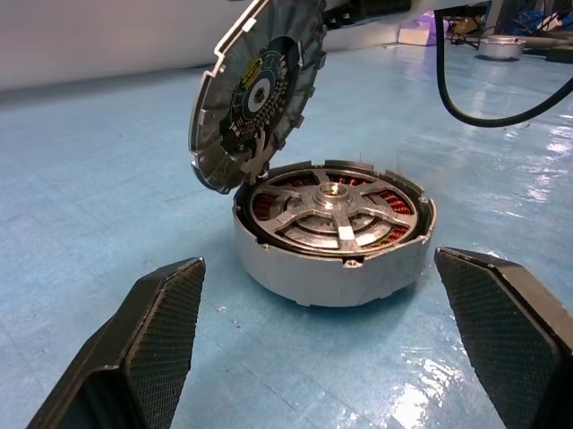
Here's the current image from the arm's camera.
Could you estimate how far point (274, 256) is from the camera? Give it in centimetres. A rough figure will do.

14 centimetres.

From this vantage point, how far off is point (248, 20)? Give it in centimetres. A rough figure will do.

Close to 12 centimetres.

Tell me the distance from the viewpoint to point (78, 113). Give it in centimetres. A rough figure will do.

40 centimetres.

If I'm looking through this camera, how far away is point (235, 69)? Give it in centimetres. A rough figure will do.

It's 13 centimetres away.

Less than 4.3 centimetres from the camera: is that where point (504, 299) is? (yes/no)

No.

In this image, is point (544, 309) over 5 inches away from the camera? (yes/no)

No.

